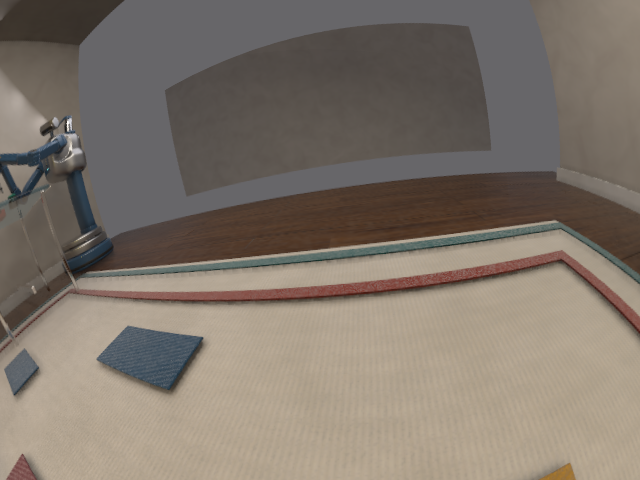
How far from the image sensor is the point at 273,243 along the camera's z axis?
118.2 cm

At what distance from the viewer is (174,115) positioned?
5.118 metres

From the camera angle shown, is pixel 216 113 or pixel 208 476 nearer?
pixel 208 476

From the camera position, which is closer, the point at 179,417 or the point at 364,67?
the point at 179,417

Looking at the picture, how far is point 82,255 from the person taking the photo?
4.557ft

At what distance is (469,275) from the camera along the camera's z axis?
0.575 meters

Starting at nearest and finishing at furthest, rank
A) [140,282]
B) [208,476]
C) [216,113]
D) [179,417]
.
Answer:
1. [208,476]
2. [179,417]
3. [140,282]
4. [216,113]

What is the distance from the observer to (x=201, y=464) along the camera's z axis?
0.238 meters

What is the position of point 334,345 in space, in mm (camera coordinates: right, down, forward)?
(31, 224, 481)

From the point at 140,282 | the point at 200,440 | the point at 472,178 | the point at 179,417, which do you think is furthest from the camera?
the point at 472,178

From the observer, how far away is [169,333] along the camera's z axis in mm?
555

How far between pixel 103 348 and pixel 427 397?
91.2cm

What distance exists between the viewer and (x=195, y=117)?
5.107 metres

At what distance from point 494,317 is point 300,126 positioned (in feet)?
17.569

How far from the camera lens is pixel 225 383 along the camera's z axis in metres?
0.412

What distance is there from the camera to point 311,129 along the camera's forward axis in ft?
16.343

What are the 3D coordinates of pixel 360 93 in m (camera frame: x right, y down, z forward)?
(0.873, -3.158, 4.530)

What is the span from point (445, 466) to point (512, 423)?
127 mm

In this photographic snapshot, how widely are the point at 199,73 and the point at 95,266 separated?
18.265 ft

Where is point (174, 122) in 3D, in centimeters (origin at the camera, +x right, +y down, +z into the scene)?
(-392.4, -316.9, 519.6)

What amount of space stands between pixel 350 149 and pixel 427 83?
2389 mm

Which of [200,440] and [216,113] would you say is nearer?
[200,440]

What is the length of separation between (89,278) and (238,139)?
488.2 centimetres
